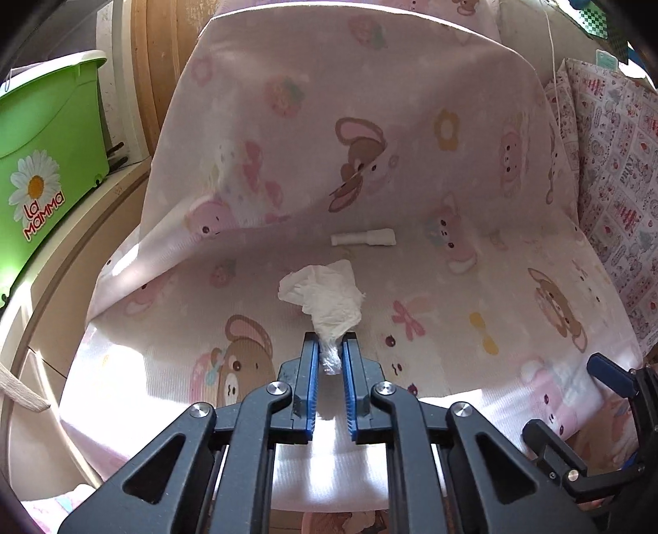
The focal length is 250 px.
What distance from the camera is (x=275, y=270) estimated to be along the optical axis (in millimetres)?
188

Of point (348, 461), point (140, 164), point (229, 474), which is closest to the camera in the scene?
point (229, 474)

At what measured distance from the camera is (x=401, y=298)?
0.554 ft

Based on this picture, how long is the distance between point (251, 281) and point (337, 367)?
0.315ft

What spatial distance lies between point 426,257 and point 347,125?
4.71 inches

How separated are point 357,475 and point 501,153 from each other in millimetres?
266

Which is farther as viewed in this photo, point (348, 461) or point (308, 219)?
point (308, 219)

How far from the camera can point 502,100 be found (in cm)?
13.9

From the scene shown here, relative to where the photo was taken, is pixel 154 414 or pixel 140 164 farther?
pixel 140 164

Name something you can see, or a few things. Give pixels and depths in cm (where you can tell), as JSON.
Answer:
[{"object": "pink cartoon-print seat cover", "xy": [473, 313], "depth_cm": 15.7}, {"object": "small white tube", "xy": [364, 237], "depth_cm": 20.6}, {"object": "crumpled white tissue", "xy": [327, 297], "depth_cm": 13.9}, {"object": "green La Mamma bin", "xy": [38, 159]}]

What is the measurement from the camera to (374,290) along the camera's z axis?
0.17 meters

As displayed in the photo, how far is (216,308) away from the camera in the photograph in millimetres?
162

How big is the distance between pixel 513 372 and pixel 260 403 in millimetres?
152

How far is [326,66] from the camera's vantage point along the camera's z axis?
0.412 feet

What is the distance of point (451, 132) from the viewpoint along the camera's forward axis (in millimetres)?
165

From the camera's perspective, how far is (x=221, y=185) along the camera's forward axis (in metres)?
0.12

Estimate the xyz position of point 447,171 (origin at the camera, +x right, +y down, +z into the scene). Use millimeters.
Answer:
(103, -89, 188)

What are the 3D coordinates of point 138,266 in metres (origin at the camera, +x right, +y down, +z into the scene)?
(-0.126, -0.005, 0.134)
